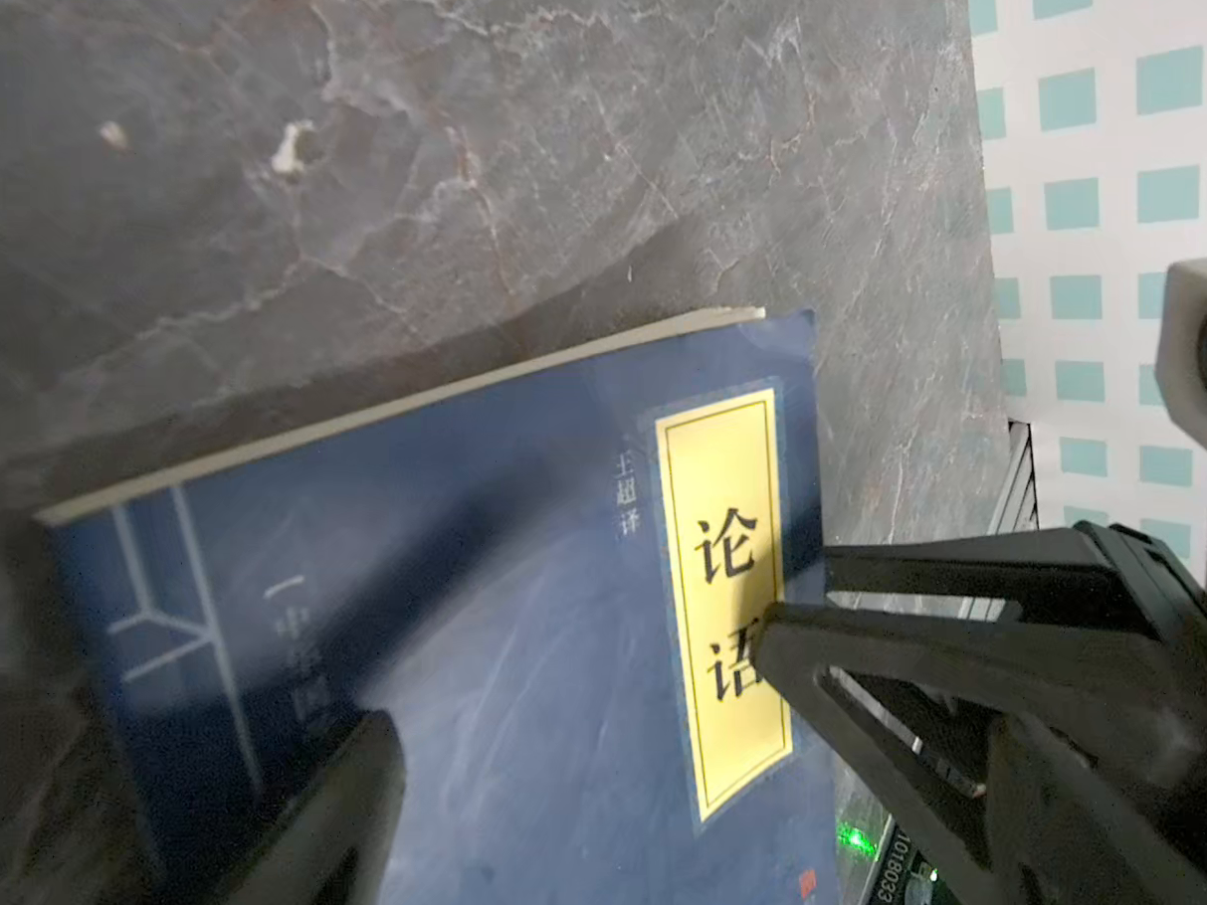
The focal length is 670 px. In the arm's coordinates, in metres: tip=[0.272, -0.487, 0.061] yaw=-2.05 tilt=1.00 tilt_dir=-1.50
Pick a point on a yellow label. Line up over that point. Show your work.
Yellow label: pixel (718, 440)
Going straight down, the gripper lands at: (507, 684)
Error right in the picture ~ 0.046 m
Error up in the picture ~ 0.037 m
Picture right, in the arm's axes = (cos(yaw), sin(yaw)) = (cos(-2.05), sin(-2.05)) = (-0.461, -0.887)
Picture up, in the arm's axes = (-sin(yaw), cos(yaw)) = (0.887, -0.461)
Move = error right * picture right + error up * picture up = 0.046 * (-0.461, -0.887) + 0.037 * (0.887, -0.461) = (0.012, -0.058) m
Goal = tip + move = (0.272, -0.487) + (0.012, -0.058) = (0.284, -0.545) m
Distance to move = sqrt(0.012**2 + (-0.058)**2) = 0.059 m
Lined up before the move (within 0.02 m)? 0.059 >= 0.02, so no
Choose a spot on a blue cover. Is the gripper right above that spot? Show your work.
Blue cover: pixel (420, 569)
Going straight down, the gripper lands at: (507, 684)
Error right in the picture ~ -0.016 m
Error up in the picture ~ 0.022 m
Picture right, in the arm's axes = (cos(yaw), sin(yaw)) = (cos(-2.05), sin(-2.05)) = (-0.461, -0.887)
Picture up, in the arm's axes = (-sin(yaw), cos(yaw)) = (0.887, -0.461)
Move = error right * picture right + error up * picture up = -0.016 * (-0.461, -0.887) + 0.022 * (0.887, -0.461) = (0.027, 0.004) m
Goal = tip + move = (0.272, -0.487) + (0.027, 0.004) = (0.299, -0.483) m
Distance to move = sqrt(0.027**2 + 0.004**2) = 0.027 m
Lined up (within 0.02 m)? 0.027 >= 0.02, so no
